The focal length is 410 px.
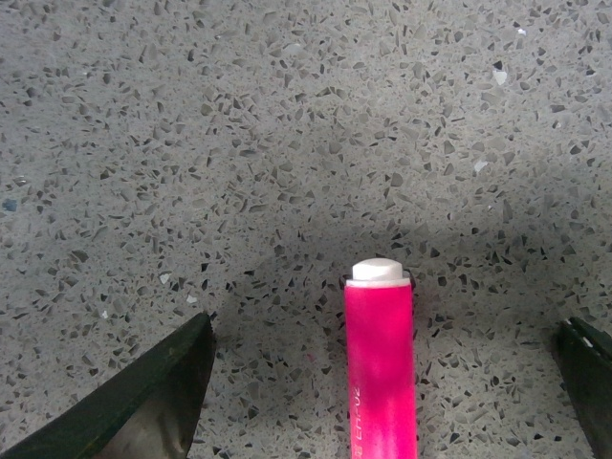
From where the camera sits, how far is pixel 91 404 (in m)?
0.07

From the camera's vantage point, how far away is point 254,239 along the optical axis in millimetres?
105

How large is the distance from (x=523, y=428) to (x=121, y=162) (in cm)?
12.3

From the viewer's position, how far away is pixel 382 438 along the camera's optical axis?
87 millimetres

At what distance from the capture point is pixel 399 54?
0.338ft

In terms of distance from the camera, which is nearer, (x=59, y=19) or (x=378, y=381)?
(x=378, y=381)

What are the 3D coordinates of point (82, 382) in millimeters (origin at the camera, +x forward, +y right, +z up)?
(110, -58, -40)

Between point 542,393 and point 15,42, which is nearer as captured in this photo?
point 542,393

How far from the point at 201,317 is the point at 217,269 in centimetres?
1.4

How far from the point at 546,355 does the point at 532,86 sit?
2.64 inches

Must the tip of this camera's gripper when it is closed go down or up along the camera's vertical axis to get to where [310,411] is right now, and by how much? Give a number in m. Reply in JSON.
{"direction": "down", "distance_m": 0.021}

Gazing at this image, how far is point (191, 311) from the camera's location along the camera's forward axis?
0.349 feet

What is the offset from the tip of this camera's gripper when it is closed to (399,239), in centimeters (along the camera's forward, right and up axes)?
(0.0, 0.6, 2.1)

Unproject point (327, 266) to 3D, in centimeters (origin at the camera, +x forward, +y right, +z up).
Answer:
(10.1, 0.6, -0.9)

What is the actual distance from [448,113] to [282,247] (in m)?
0.05

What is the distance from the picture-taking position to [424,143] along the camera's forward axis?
100 mm

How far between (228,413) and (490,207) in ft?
0.27

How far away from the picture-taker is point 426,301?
9.7cm

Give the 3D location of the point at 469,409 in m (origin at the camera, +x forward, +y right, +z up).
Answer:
(0.093, 0.039, -0.044)

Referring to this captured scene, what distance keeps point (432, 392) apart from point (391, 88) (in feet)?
0.25

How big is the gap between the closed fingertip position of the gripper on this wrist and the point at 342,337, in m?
0.009

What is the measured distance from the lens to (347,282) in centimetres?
9.2

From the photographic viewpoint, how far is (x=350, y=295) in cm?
9.0

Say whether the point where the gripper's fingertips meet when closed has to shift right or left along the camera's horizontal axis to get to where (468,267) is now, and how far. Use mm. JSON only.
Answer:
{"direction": "right", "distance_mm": 22}

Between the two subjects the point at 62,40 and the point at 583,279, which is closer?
the point at 583,279
